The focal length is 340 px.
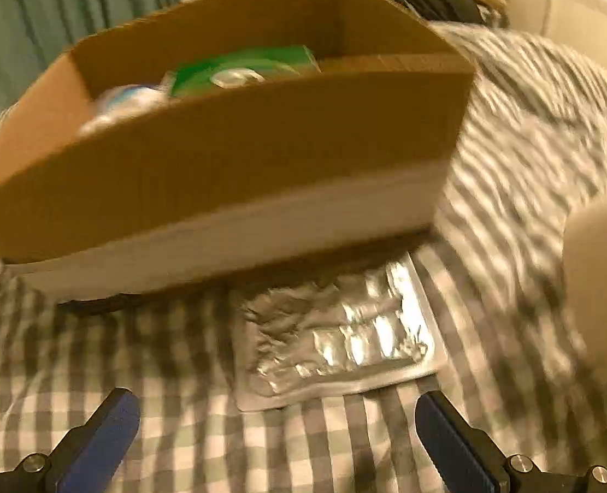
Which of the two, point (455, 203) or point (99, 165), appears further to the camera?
point (455, 203)

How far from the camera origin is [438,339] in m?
0.139

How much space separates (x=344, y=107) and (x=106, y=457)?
121 millimetres

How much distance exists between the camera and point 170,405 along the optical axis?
0.134 metres

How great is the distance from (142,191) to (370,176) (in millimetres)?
79

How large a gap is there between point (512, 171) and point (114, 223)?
24.6cm

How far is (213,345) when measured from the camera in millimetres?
157

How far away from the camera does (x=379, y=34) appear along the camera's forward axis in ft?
0.533

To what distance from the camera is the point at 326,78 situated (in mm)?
85

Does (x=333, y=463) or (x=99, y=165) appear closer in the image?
(x=99, y=165)

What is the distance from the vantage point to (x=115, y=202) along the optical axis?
10.1cm

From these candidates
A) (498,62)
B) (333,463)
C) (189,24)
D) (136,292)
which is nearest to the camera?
(333,463)

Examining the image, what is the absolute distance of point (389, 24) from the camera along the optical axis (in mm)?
146

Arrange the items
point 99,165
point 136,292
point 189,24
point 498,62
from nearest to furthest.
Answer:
point 99,165
point 136,292
point 189,24
point 498,62

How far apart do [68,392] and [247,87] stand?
6.33 inches

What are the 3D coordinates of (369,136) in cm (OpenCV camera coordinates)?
(2.1, -3.6, 10.4)

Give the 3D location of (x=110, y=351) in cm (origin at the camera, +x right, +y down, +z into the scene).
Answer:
(-10.2, 5.3, 15.0)

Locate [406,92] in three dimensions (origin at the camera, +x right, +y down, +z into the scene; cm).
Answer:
(3.2, -4.8, 9.2)

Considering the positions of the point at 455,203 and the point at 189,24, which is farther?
the point at 189,24

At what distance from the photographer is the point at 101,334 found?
15.6cm

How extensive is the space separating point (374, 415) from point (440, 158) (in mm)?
106

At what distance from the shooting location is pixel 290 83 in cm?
8.4

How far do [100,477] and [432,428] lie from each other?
98mm
